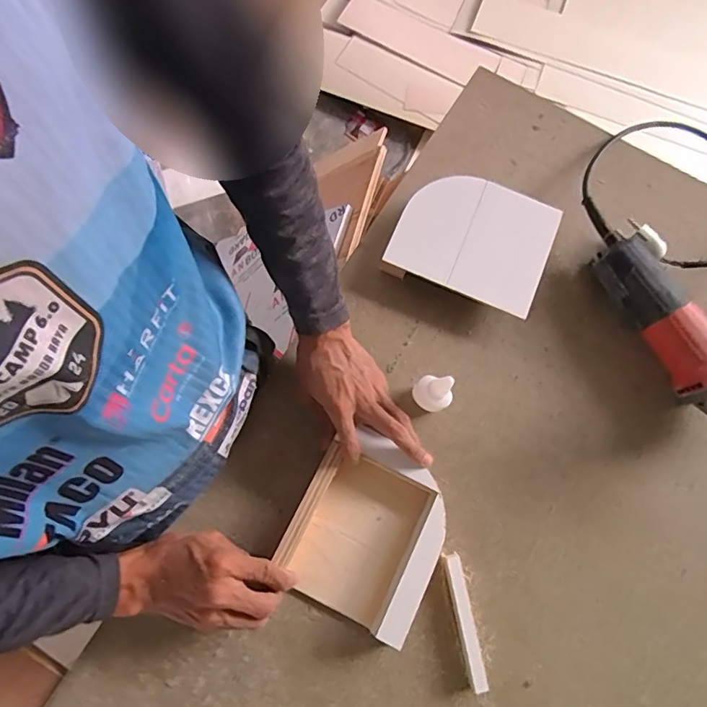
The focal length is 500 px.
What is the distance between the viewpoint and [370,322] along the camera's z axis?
1.920 ft

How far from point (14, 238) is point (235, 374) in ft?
0.762

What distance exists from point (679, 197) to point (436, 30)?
4.232ft

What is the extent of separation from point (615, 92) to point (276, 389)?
1.509 metres

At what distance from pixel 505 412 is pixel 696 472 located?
217 millimetres

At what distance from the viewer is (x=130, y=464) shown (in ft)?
1.301

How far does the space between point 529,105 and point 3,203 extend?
2.125ft

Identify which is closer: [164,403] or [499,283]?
[164,403]

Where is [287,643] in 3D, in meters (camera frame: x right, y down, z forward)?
(-0.066, 0.290, 0.496)

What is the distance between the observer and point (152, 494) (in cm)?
46.0

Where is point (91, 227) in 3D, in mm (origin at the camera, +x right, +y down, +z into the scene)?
(-145, -70, 275)

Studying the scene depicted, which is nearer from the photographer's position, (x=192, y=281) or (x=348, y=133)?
(x=192, y=281)

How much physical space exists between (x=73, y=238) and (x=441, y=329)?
41.2 cm

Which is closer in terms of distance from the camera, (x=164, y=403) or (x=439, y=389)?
(x=164, y=403)

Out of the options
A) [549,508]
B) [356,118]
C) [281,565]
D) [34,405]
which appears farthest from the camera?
[356,118]

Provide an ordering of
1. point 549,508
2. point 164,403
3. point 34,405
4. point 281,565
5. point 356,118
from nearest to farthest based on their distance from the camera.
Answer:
1. point 34,405
2. point 164,403
3. point 281,565
4. point 549,508
5. point 356,118

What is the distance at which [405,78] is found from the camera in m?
1.562

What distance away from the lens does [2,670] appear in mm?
483

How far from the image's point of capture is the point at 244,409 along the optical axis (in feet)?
1.666

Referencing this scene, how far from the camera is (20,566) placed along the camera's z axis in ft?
1.317

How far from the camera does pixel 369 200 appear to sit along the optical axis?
1.102 metres

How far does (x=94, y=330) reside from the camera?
0.298m

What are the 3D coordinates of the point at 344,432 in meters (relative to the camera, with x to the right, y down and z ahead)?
(-0.009, 0.079, 0.495)
